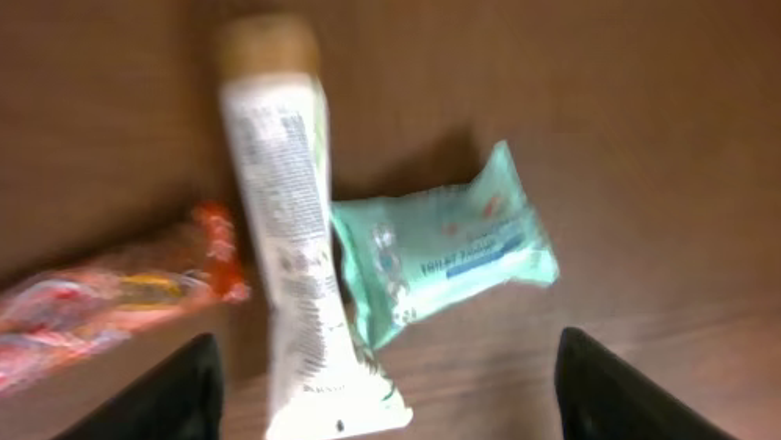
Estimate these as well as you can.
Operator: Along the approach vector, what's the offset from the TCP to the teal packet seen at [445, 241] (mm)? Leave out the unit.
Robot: 173
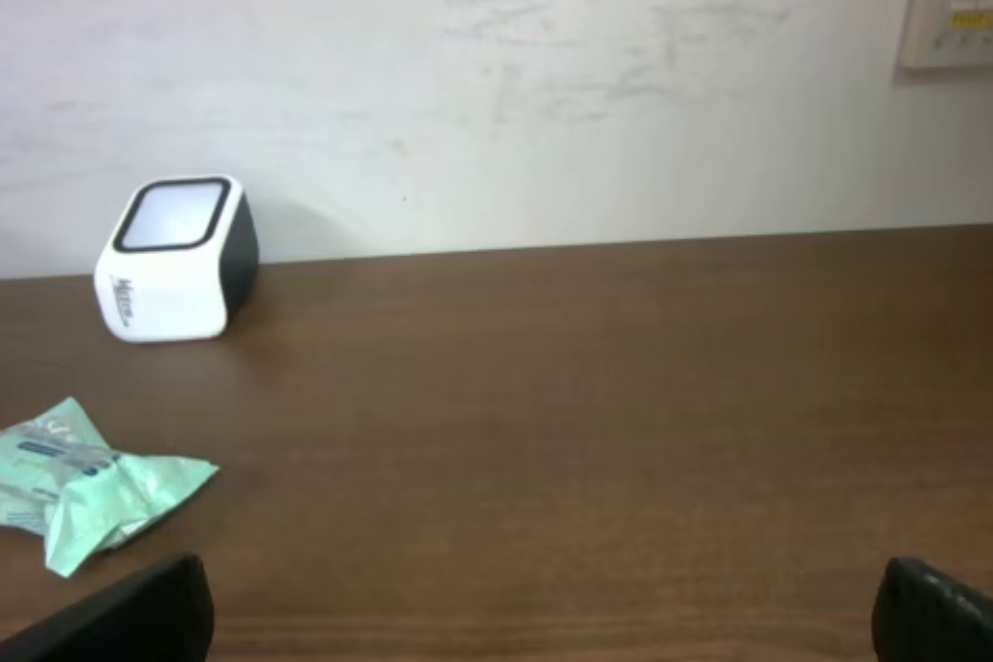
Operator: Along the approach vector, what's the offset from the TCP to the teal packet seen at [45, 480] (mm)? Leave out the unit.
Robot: 194
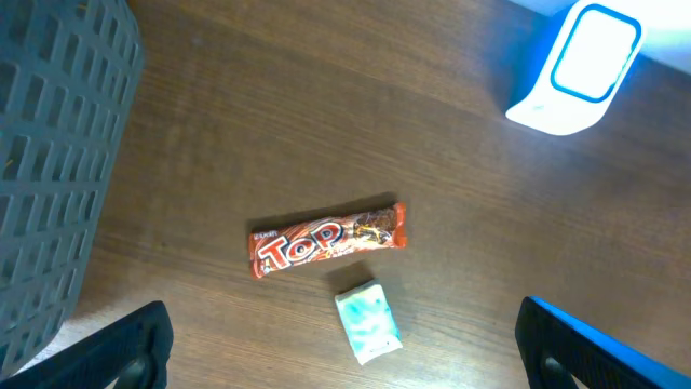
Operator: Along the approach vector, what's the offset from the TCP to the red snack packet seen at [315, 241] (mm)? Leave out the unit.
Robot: 250
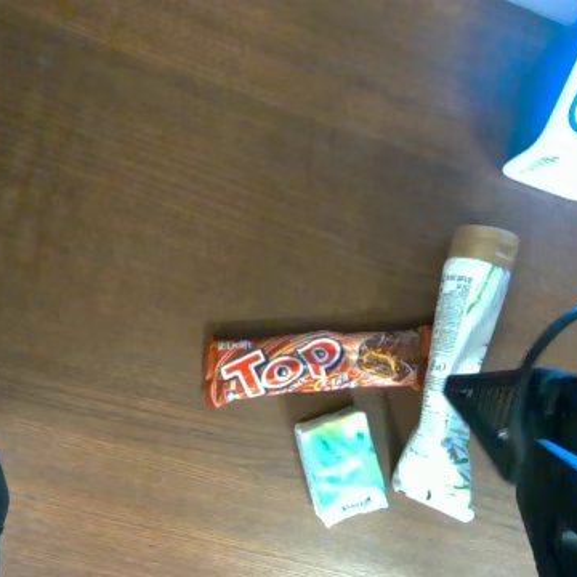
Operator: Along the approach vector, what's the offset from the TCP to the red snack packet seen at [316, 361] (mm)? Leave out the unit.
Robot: 257
